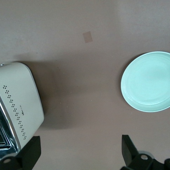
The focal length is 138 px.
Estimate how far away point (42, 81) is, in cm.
48.5
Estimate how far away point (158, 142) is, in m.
0.525
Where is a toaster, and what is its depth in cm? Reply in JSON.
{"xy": [6, 109], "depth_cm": 33.4}
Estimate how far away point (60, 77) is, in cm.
47.2
